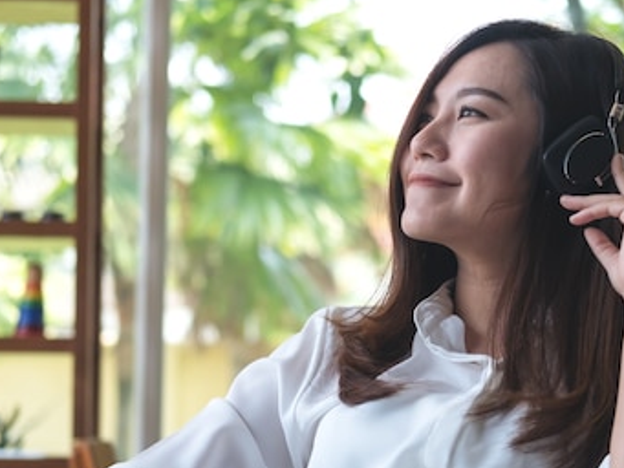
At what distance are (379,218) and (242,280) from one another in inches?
18.4

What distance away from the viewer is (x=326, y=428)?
1.65 metres

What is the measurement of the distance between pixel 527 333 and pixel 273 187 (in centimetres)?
303

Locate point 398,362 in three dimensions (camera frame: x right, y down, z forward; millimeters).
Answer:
(94, 141, 1717)

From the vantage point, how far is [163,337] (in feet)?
13.9

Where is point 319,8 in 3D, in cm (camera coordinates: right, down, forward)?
(2, -65, 451)

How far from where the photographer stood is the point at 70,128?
12.5 ft

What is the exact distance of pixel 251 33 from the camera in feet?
14.9

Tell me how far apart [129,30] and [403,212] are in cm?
270

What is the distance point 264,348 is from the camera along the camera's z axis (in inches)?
182

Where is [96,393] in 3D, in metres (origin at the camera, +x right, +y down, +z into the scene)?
(-0.50, 0.37, 3.67)

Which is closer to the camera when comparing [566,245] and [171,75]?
[566,245]

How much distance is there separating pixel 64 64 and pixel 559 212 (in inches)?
108

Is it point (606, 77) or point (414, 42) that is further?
point (414, 42)

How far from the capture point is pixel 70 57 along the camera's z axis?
4.32 m

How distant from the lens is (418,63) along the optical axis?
4474mm

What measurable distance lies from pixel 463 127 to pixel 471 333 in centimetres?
23

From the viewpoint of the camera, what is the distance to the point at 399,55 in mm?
4481

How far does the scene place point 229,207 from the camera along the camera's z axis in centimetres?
465

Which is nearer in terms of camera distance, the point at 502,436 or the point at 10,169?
the point at 502,436

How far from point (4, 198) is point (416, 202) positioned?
9.37 ft
